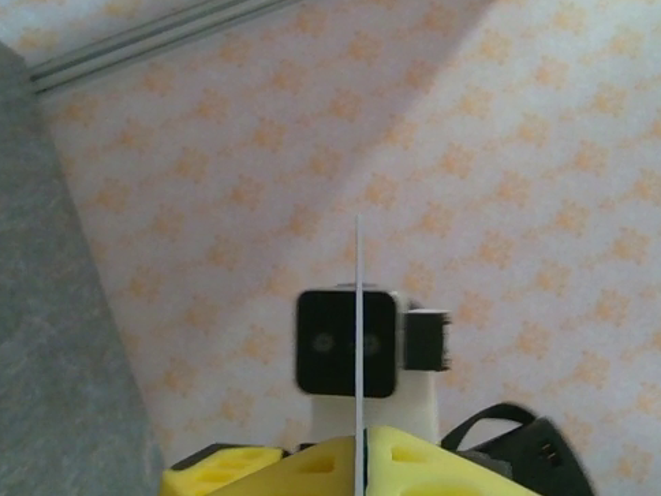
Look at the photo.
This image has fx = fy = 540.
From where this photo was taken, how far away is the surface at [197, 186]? around 32.4 inches
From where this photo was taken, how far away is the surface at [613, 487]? around 28.7 inches
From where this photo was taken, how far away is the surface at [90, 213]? around 32.5 inches
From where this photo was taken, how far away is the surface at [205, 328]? around 31.2 inches
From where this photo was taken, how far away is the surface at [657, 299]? around 29.8 inches
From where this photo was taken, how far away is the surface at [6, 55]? around 29.3 inches
